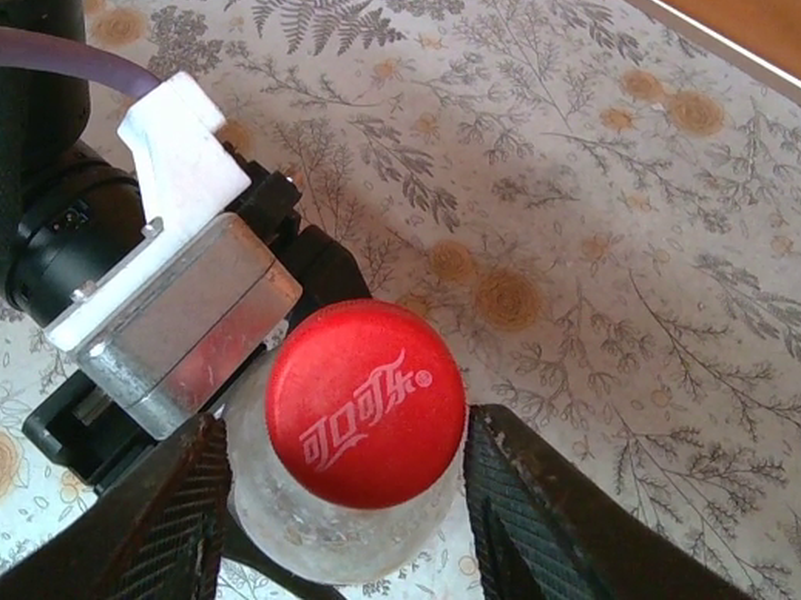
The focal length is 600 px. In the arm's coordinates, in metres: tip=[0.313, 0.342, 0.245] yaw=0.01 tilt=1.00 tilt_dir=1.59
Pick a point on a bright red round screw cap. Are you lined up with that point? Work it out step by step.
Bright red round screw cap: at (365, 403)
Where the gripper would land if it went straight down: (348, 436)
Gap right in the picture ~ 0.002 m
Gap up in the picture ~ 0.001 m
Picture right, in the arm's axes = (cos(yaw), sin(yaw)) = (cos(0.01), sin(0.01)) = (1.000, 0.010)
Picture up, in the arm's axes = (-sin(yaw), cos(yaw)) = (-0.010, 1.000)
Move = gap right * picture right + gap up * picture up = 0.002 * (1.000, 0.010) + 0.001 * (-0.010, 1.000) = (0.002, 0.001) m
New position = tip + move = (0.313, 0.342) + (0.002, 0.001) = (0.315, 0.343) m
Length of the move = sqrt(0.002**2 + 0.001**2) = 0.002 m
Lined up (within 0.02 m)? 0.002 < 0.02, so yes
